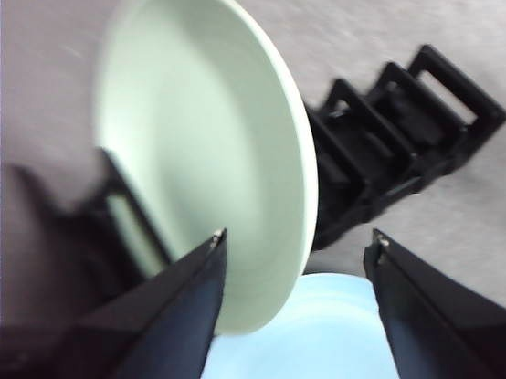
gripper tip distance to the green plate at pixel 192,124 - 159 mm
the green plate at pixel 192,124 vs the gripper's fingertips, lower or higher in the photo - higher
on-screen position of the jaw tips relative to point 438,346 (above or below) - above
